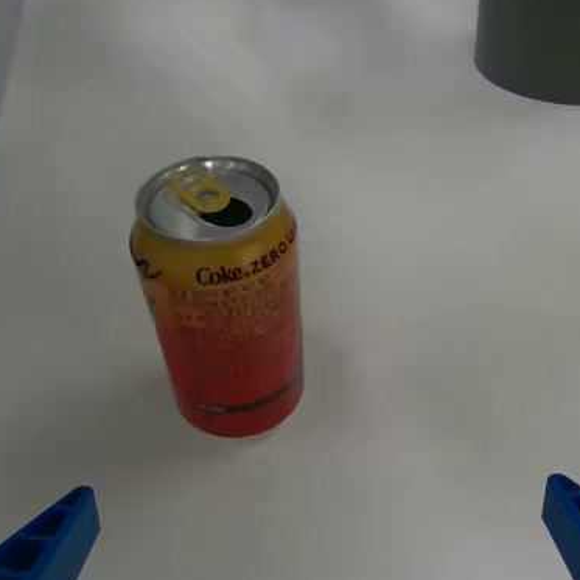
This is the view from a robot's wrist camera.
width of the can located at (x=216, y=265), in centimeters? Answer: approximately 6.0 cm
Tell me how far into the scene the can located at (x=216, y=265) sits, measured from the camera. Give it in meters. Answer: approximately 0.218 m
